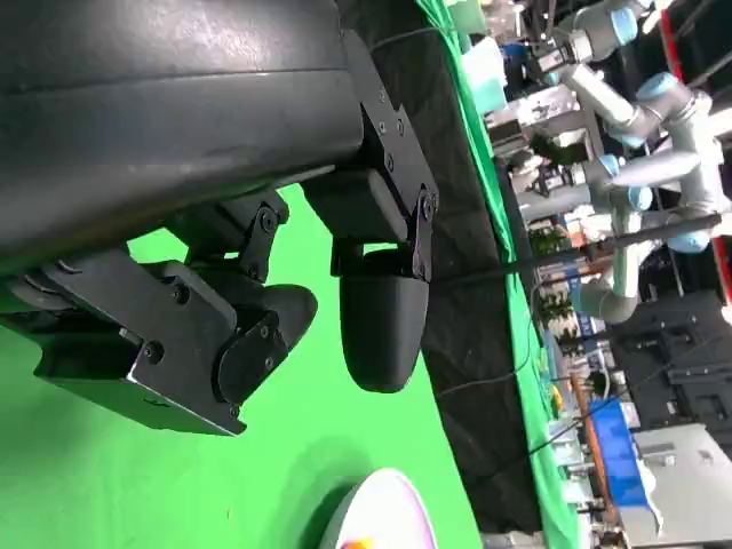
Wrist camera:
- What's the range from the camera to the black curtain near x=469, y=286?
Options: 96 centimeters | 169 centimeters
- 96 centimeters
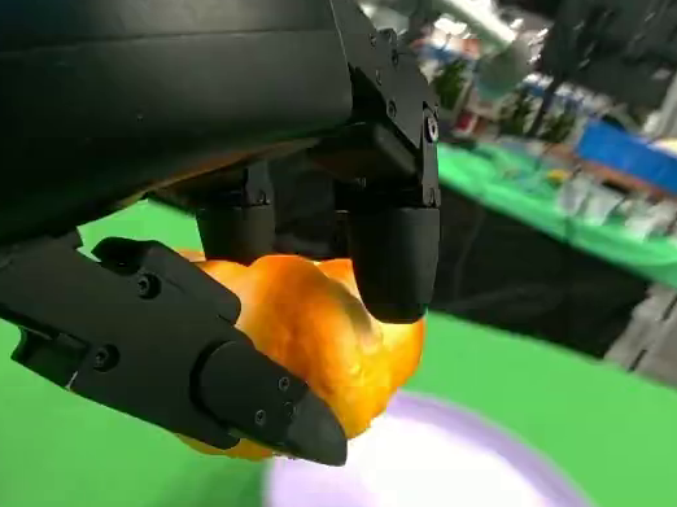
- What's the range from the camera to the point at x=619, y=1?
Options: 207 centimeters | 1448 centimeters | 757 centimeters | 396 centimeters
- 207 centimeters
